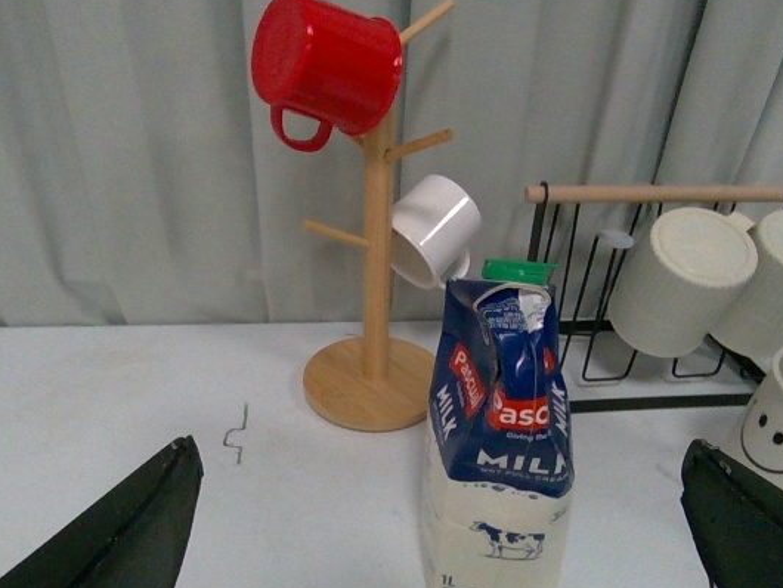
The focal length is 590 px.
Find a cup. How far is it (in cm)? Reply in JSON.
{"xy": [325, 59], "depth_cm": 32.7}
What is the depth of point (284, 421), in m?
0.485
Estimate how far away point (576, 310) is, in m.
0.585
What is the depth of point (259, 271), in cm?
56.3
